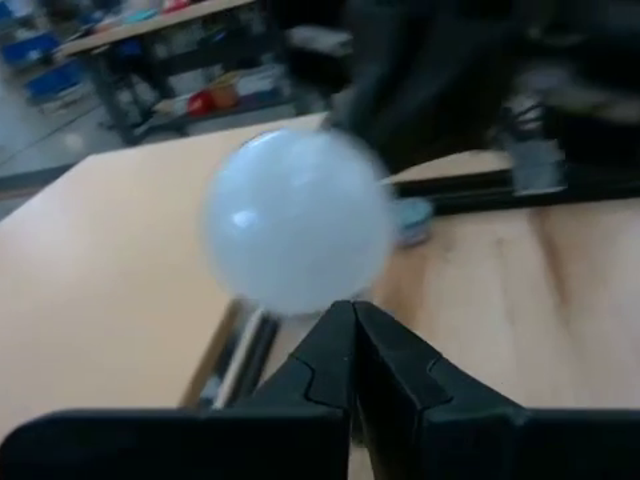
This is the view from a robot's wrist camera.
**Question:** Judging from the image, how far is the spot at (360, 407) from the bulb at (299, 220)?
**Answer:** Measured point to point, the spot at (360, 407) and the bulb at (299, 220) are 2.3 in apart.

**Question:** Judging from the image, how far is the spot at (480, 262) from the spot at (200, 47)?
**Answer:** Measured point to point, the spot at (480, 262) and the spot at (200, 47) are 109.9 in apart.

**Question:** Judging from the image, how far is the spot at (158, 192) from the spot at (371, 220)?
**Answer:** Measured point to point, the spot at (158, 192) and the spot at (371, 220) are 32.8 in apart.

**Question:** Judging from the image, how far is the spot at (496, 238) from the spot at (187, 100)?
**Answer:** Measured point to point, the spot at (496, 238) and the spot at (187, 100) are 102.3 in apart.

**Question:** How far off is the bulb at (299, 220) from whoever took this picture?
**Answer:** From the viewpoint of this photo, the bulb at (299, 220) is 5.1 in away.

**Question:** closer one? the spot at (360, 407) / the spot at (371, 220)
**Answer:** Between the spot at (360, 407) and the spot at (371, 220), the one more in the foreground is the spot at (360, 407).

